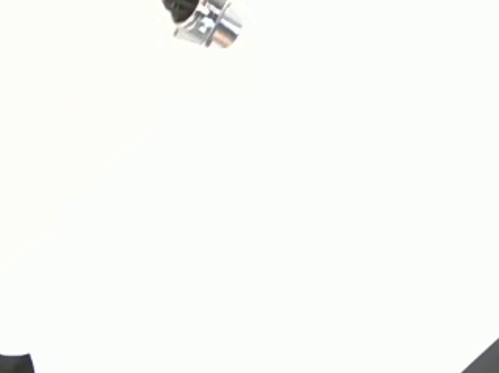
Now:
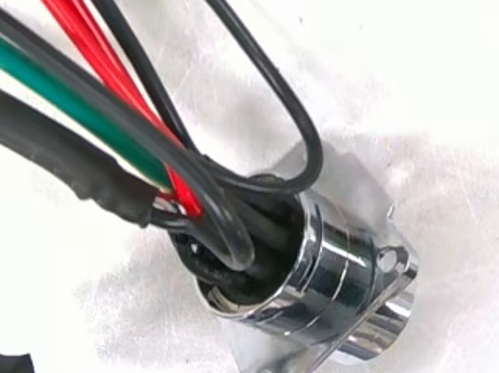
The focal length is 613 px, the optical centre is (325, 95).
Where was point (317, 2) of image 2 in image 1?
out of view
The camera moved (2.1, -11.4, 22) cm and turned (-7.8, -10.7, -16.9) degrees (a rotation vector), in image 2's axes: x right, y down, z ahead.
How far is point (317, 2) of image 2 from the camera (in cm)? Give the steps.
Same point in image 1: out of view, so can't triangulate
Estimated depth ≈ 9.8 cm
